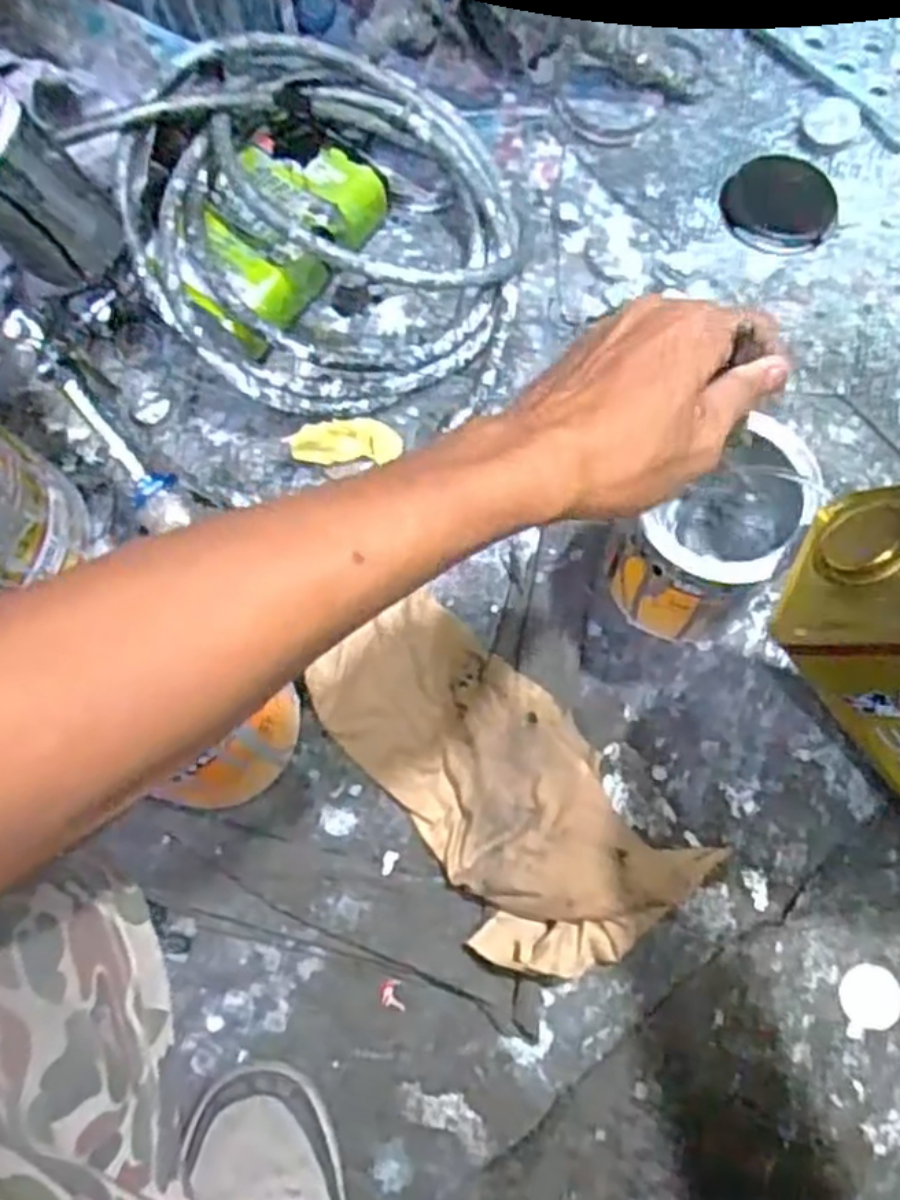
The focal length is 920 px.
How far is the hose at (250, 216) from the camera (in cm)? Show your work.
Endpoints: (121, 225), (522, 225)
Actual span ≈ 29.3 cm
Span in pixels = 522 − 121 = 401 px
Distance from the camera = focal length × actual span ÷ span in pixels = 920 × 29.3 ÷ 401 = 67.2 cm
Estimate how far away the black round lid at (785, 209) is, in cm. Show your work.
Endpoints: (718, 204), (838, 204)
Actual span ≈ 9.8 cm
Span in pixels = 838 − 718 = 120 px
Distance from the camera = focal length × actual span ÷ span in pixels = 920 × 9.8 ÷ 120 = 75.1 cm
